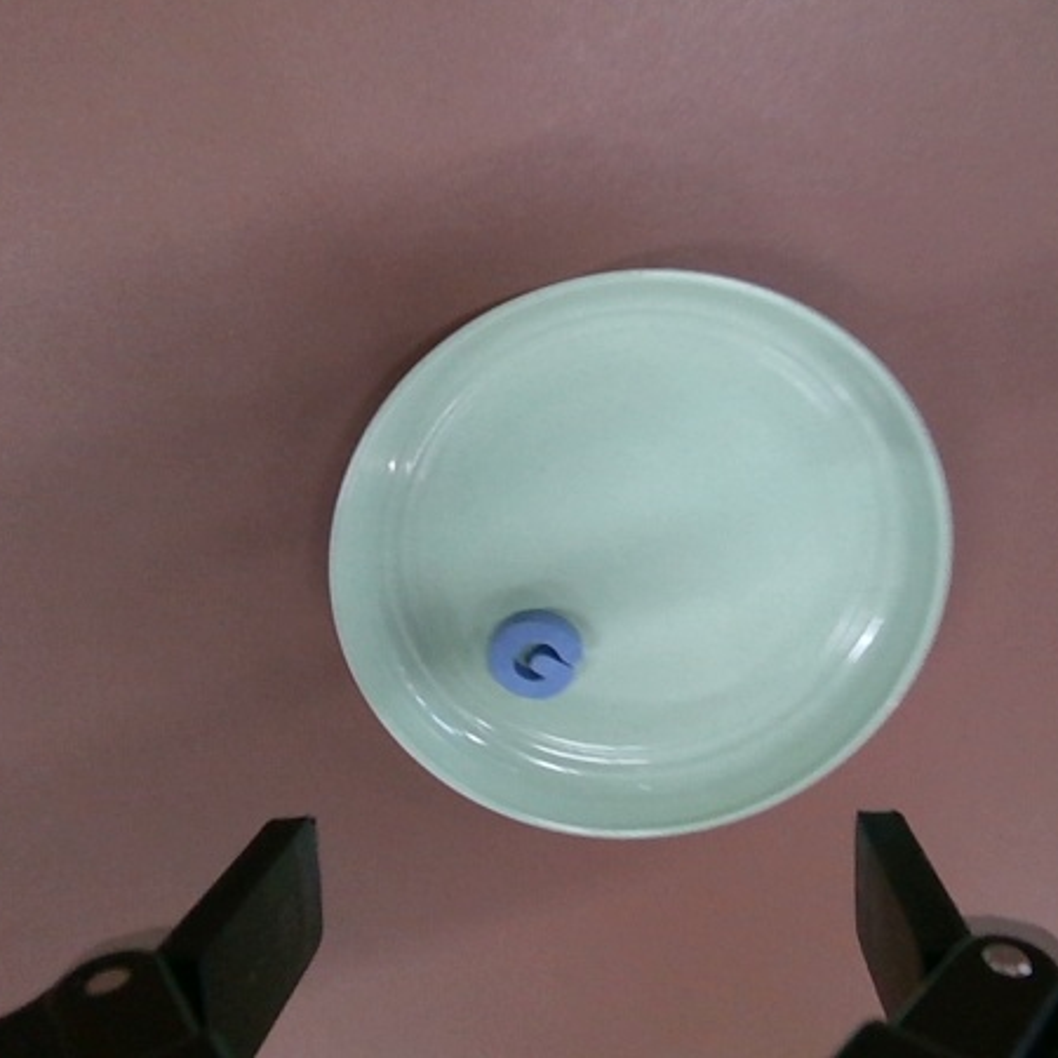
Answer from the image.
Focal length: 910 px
Is the green plate small enough across to fit a 10 cm opening? (Y/N)
N
what is distance of the blue letter to the camera
31.4 cm
What's the range from the camera to the green plate?
30.0 cm
